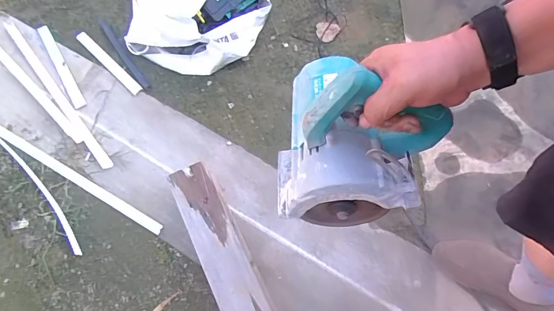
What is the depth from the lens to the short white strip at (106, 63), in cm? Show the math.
Opposite edges: (78, 34), (139, 92)
Actual span parallel to the image plane ≈ 24.0 cm
Span in pixels = √((139 - 78)² + (92 - 34)²) = 84 px
Focal length ≈ 380 px
Distance from the camera = focal length · actual span / span in pixels = 380 · 24.0 / 84 = 108.6 cm
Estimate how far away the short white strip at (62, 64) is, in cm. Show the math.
Opposite edges: (41, 26), (81, 107)
Actual span parallel to the image plane ≈ 25.8 cm
Span in pixels = √((81 - 41)² + (107 - 26)²) = 90 px
Distance from the camera = focal length · actual span / span in pixels = 380 · 25.8 / 90 = 108.9 cm
